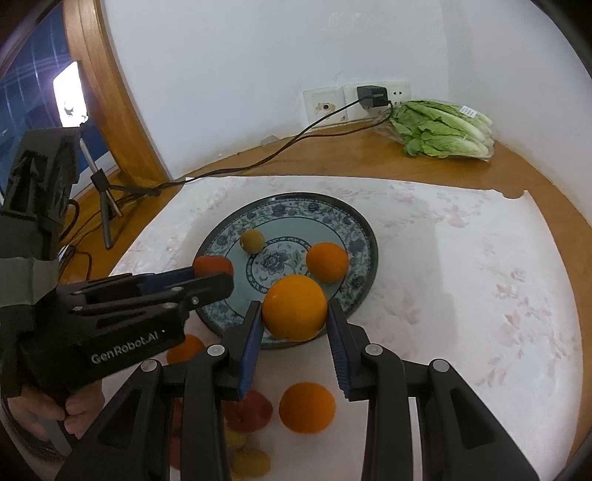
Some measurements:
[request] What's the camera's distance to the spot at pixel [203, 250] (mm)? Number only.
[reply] 227
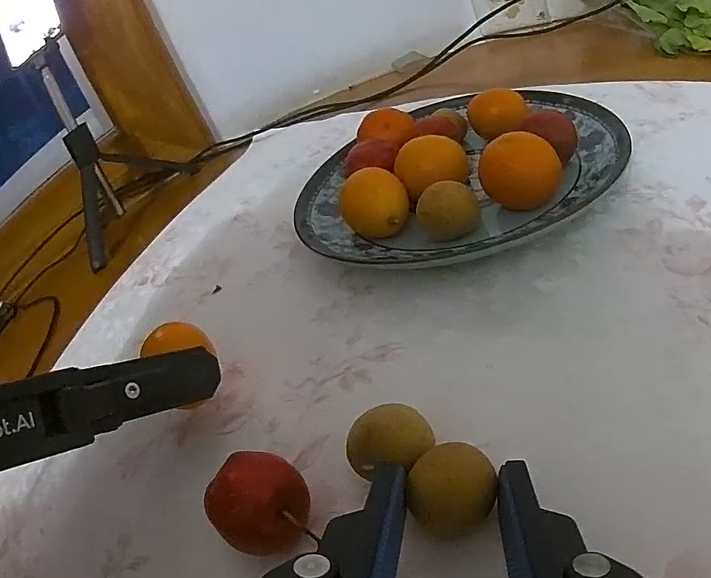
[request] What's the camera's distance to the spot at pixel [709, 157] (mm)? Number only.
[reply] 190
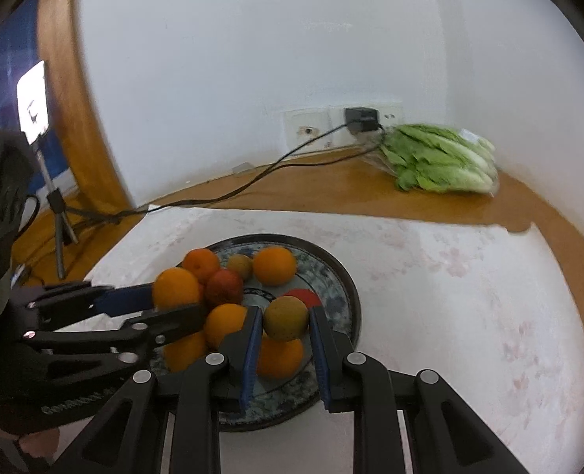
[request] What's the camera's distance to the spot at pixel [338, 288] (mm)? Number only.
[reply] 178
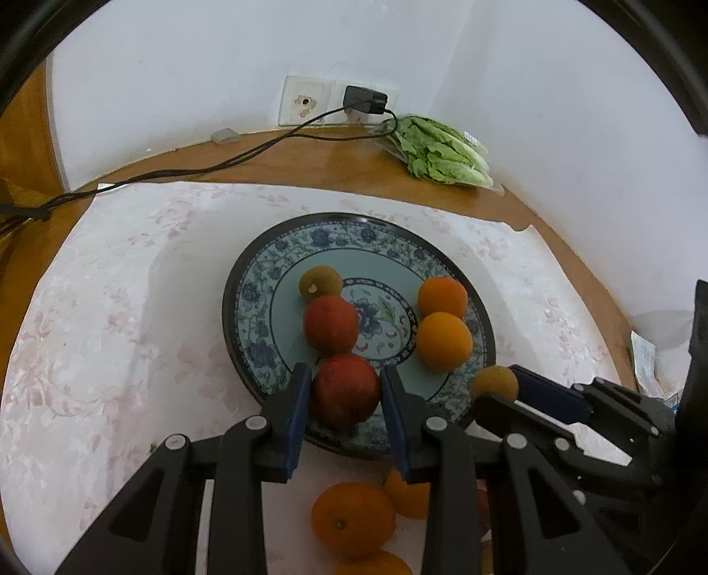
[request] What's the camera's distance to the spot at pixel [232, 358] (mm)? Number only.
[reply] 117
